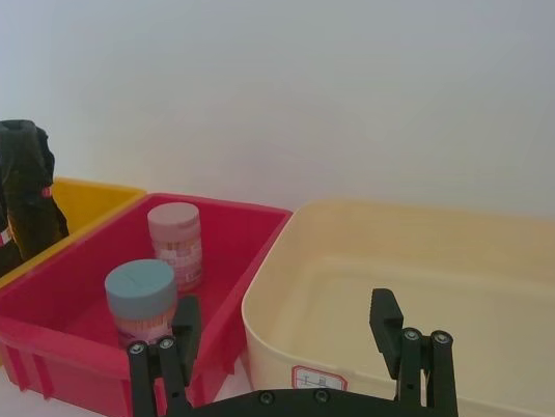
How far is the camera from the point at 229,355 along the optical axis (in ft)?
1.011

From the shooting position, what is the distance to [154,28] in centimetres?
49.8

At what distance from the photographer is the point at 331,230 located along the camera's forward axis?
45.9 cm

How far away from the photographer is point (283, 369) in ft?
0.788

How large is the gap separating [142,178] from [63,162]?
147 mm

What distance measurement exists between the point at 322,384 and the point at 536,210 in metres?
0.352

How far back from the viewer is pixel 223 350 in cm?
29.3

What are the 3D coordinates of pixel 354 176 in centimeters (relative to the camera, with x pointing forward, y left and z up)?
(49.9, -9.3, 3.8)

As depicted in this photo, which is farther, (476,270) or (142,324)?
(476,270)

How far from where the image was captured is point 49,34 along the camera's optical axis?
21.60 inches

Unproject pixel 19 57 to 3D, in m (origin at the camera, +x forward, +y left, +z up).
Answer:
(0.580, 0.373, 0.218)

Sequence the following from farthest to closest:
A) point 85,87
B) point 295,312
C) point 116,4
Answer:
point 85,87 > point 116,4 > point 295,312

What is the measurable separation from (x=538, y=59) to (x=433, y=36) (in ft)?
0.325

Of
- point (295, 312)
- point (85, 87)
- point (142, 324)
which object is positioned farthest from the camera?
point (85, 87)

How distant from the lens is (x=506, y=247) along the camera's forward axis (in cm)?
42.3

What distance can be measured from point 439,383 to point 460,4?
382 millimetres

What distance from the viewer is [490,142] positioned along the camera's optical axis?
43.5cm

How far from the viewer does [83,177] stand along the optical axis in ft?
2.081

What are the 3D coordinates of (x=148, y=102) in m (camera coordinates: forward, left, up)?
(0.545, 0.173, 0.143)

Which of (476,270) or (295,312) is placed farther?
(476,270)

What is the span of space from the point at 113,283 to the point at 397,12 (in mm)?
366

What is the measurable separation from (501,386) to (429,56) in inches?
12.31

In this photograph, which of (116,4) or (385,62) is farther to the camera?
(116,4)
